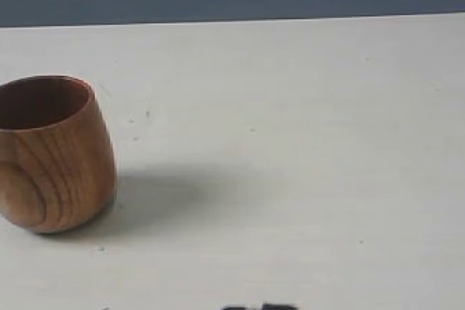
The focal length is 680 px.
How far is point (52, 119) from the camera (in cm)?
41.6
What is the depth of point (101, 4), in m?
0.89
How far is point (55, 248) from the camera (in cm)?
39.5
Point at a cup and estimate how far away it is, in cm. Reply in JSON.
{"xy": [41, 142], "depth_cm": 35.9}
